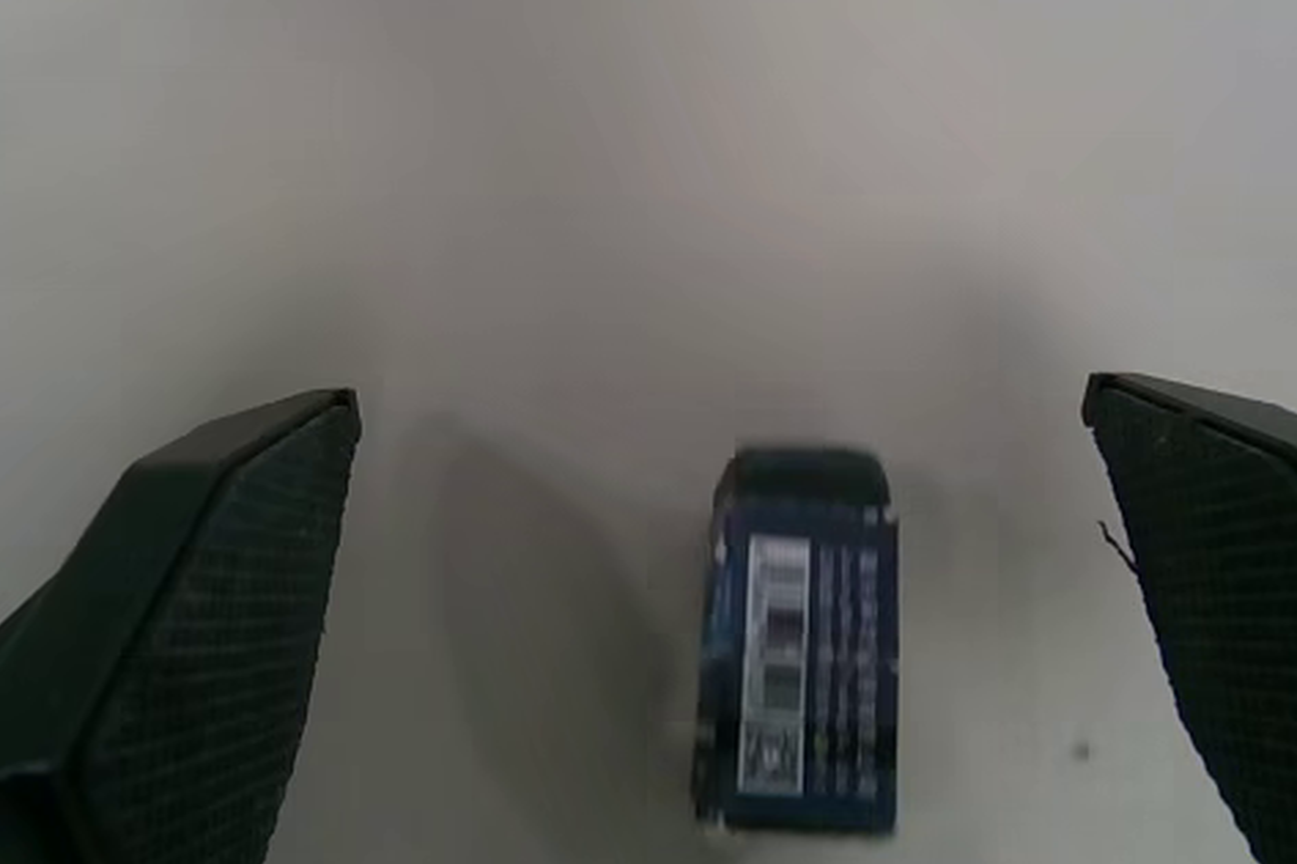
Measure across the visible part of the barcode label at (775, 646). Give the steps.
Real size ≈ 2.0 cm
Edge pixels: (769, 794), (781, 539)
Size in pixels = √((781 - 769)² + (794 - 539)²) = 255 px
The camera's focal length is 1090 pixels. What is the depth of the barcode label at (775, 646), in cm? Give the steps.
Depth = focal length · real size / size in pixels = 1090 · 2.0 / 255 = 8.5 cm
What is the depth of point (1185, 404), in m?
0.09
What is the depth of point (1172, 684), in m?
0.09
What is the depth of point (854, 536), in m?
0.09
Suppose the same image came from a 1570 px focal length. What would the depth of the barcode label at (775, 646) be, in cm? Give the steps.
Depth = focal length · real size / size in pixels = 1570 · 2.0 / 255 = 12.3 cm
